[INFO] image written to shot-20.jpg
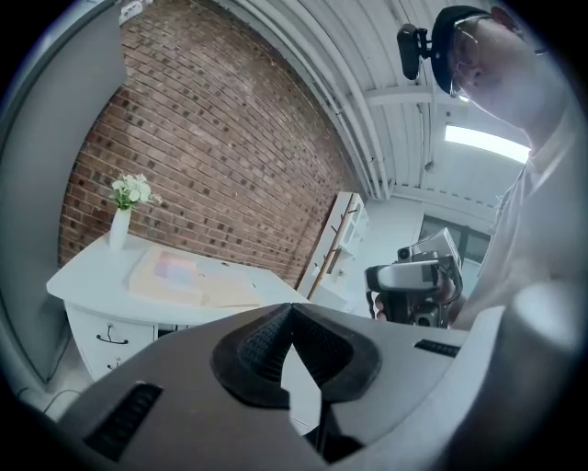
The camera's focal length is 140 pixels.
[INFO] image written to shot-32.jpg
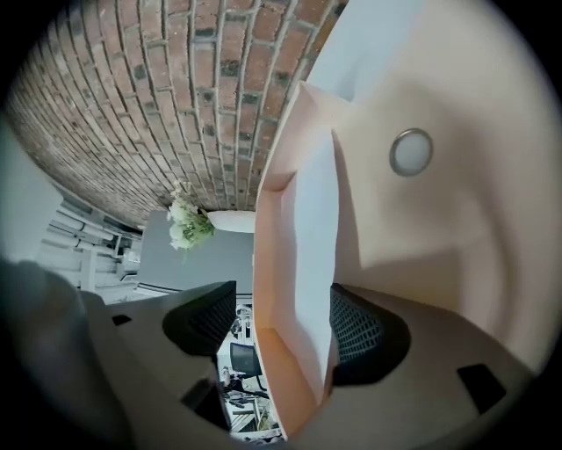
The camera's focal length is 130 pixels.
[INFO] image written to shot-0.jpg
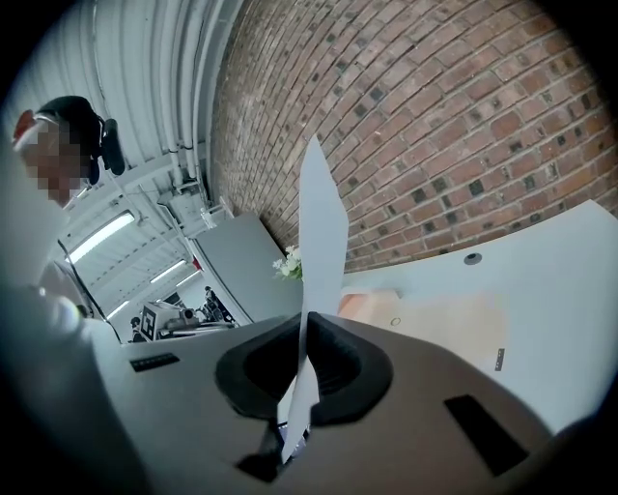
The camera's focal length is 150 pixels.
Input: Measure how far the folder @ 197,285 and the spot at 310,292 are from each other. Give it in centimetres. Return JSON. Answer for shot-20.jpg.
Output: {"estimate_cm": 97.3}
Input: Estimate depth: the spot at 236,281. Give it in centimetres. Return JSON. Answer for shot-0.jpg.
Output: {"estimate_cm": 91.9}
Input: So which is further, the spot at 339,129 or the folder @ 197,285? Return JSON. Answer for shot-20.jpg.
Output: {"estimate": "spot at 339,129"}
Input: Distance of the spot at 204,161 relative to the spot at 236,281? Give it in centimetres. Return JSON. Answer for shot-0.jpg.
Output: {"estimate_cm": 187.5}
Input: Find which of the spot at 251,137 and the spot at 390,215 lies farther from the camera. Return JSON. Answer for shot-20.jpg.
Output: {"estimate": "spot at 390,215"}
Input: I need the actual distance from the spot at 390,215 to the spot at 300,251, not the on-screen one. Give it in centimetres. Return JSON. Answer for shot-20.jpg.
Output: {"estimate_cm": 203.5}
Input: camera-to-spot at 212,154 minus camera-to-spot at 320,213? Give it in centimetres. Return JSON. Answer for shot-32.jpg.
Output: {"estimate_cm": 28.2}
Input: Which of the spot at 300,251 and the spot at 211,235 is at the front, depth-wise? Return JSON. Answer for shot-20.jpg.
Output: {"estimate": "spot at 211,235"}
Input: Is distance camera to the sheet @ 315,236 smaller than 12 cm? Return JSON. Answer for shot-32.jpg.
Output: {"estimate": false}
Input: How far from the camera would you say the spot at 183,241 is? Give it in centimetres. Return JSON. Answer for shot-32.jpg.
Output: {"estimate_cm": 31.6}
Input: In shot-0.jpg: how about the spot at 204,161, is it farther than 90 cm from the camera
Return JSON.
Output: {"estimate": true}
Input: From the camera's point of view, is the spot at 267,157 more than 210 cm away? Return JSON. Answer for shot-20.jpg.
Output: {"estimate": false}
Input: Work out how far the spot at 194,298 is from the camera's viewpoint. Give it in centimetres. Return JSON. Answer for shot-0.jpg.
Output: {"estimate_cm": 375.9}
